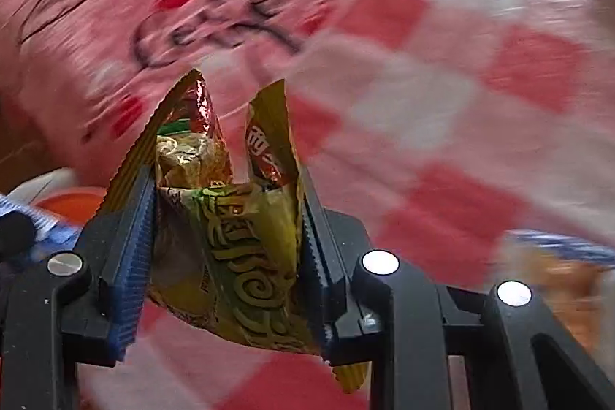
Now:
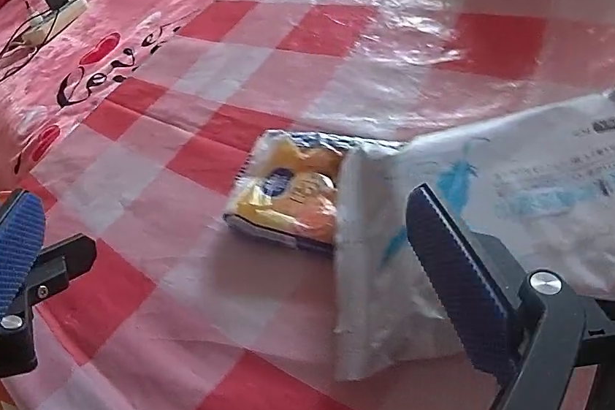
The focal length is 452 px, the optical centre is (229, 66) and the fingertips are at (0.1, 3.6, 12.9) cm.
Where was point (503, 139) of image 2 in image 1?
out of view
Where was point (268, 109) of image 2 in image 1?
[493, 181]
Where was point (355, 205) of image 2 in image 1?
out of view
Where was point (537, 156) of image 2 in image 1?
out of view
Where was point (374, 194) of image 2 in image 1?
out of view
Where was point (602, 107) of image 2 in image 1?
out of view
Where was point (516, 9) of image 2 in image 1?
out of view
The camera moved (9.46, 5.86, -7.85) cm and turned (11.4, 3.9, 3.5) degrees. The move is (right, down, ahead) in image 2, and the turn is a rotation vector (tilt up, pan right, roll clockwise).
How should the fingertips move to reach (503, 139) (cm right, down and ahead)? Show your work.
In image 1: out of view, so can't triangulate
Estimated depth: about 14.4 cm
Right of the camera: about 10.2 cm
Down from the camera: about 2.7 cm
From the fingertips = (right, down, depth) - fingertips = (10.2, 2.7, 14.4) - (0.1, 3.6, 12.9) = (10.1, -0.9, 1.5) cm
Is that point where the fingertips would close? no
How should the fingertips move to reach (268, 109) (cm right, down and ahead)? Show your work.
In image 1: (493, 181)
Lens distortion: too large to triangulate
Estimated depth: about 25.8 cm
Right of the camera = (x - centre x) * depth / focal length = (268 - 229) * 25.8 / 452 = 2.2 cm
Down from the camera = (y - centre y) * depth / focal length = (109 - 66) * 25.8 / 452 = 2.5 cm
From the fingertips = (right, down, depth) - fingertips = (2.2, 2.5, 25.8) - (0.1, 3.6, 12.9) = (2.1, -1.1, 12.9) cm
Is that point where the fingertips would close? no
